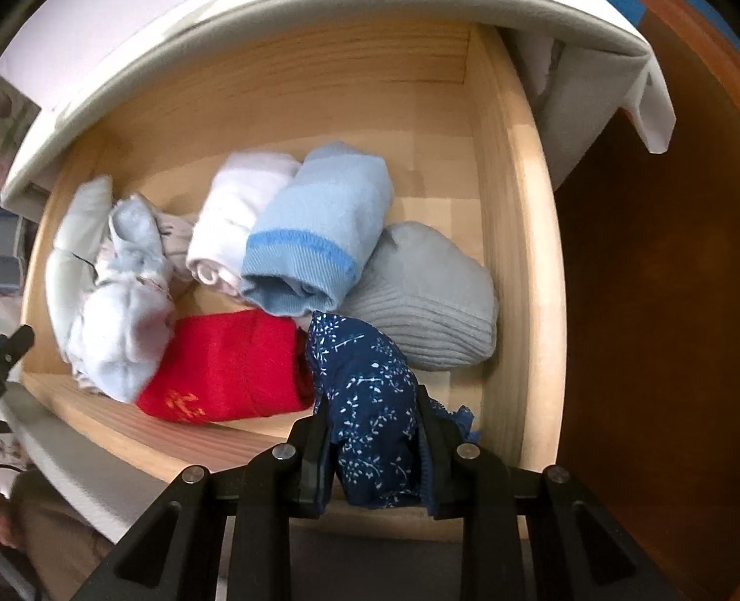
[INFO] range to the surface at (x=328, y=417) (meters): 0.09
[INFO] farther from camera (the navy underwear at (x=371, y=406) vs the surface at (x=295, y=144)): surface at (x=295, y=144)
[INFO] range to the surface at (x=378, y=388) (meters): 0.09
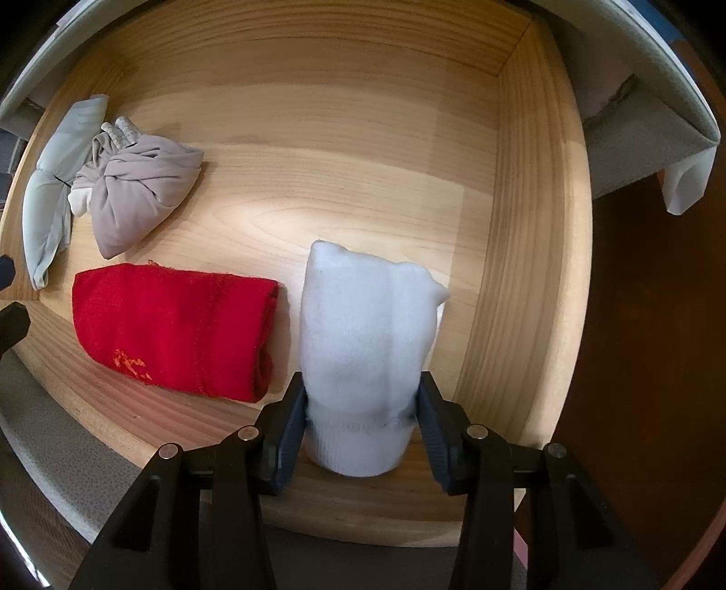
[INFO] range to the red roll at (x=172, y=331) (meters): 0.11
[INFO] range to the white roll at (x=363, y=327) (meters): 0.10
